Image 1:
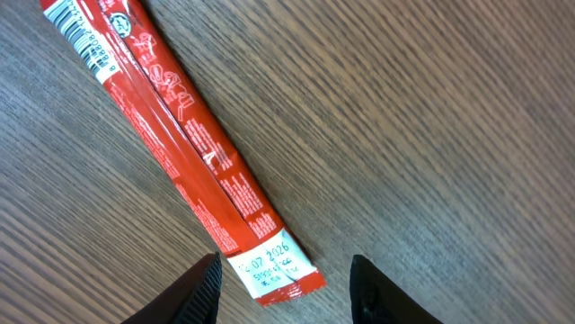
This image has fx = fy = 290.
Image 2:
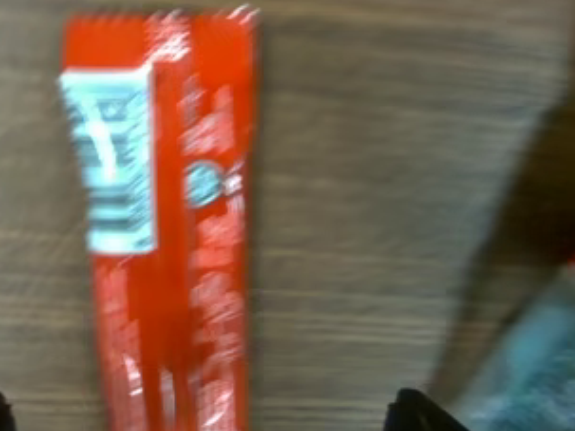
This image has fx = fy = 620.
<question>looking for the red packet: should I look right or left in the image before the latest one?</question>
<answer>left</answer>
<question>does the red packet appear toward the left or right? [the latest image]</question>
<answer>left</answer>
